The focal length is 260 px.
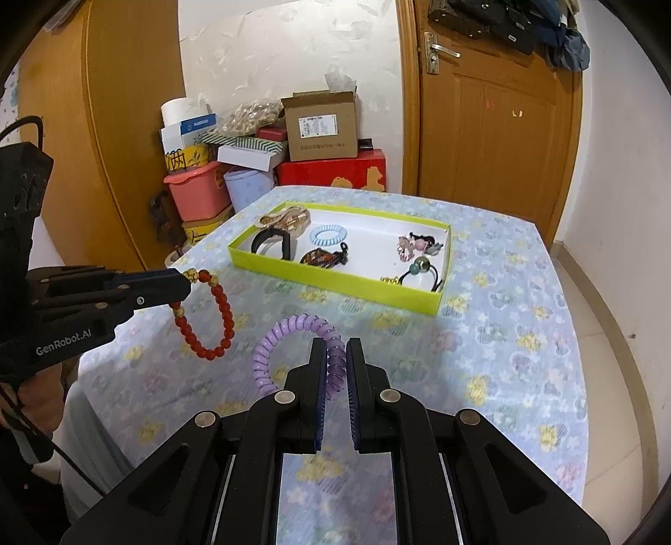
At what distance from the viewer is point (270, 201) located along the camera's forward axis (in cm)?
52.2

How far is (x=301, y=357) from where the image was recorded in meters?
0.229

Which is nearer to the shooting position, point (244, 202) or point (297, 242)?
point (297, 242)

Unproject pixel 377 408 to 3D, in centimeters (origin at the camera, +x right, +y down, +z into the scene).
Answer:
(1.4, 4.0, 7.3)

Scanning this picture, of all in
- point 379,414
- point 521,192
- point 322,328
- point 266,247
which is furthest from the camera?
point 521,192

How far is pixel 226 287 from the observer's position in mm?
313

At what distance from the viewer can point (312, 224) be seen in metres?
0.416

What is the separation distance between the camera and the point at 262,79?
0.780 meters

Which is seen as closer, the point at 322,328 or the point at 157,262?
the point at 322,328

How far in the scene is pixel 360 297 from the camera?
279 mm

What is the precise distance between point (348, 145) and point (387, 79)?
0.337m

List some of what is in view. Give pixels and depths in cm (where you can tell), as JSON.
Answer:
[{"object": "pink tub", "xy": [197, 197], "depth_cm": 83.2}, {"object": "wooden door", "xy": [494, 138], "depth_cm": 78.7}, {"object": "red bead bracelet", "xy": [205, 312]}, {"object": "table", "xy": [503, 335], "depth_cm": 22.2}, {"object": "purple spiral hair tie", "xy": [293, 335]}]

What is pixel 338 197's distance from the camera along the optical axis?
50.5 cm

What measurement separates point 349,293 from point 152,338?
0.808ft

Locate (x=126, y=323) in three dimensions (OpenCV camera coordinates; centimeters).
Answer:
(-28.9, 6.0, 27.2)

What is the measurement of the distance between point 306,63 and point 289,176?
19.13 inches

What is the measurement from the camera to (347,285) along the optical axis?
0.275m

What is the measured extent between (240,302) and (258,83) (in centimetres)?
99.0
